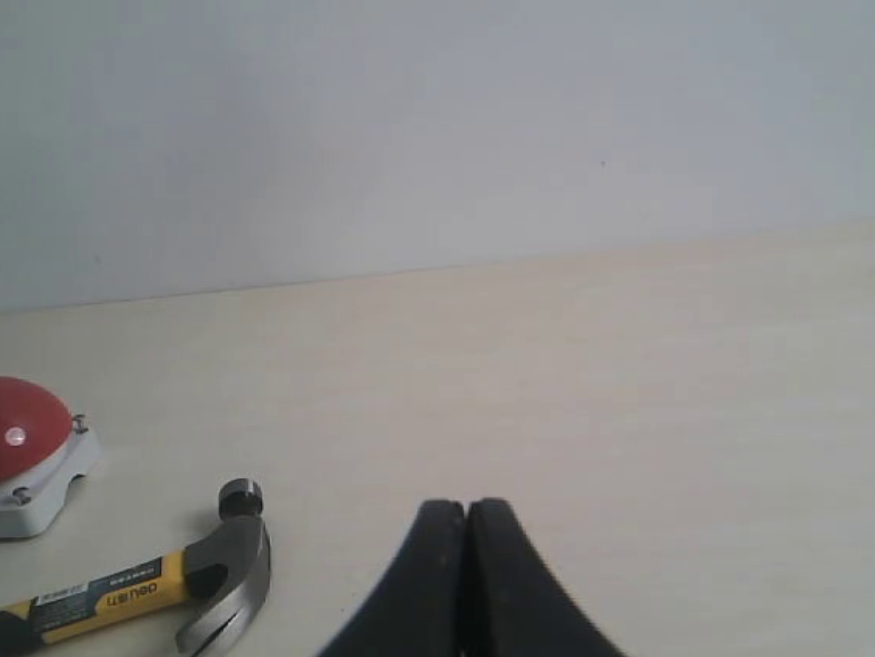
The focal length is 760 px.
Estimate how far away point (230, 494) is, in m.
0.409
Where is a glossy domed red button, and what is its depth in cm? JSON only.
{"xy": [17, 420], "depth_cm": 42.5}
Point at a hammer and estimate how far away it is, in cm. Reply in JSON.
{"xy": [224, 570], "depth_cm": 36.6}
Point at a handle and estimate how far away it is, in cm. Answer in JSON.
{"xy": [6, 632], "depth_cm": 35.2}
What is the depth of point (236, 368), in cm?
57.3
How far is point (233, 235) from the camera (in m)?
0.673
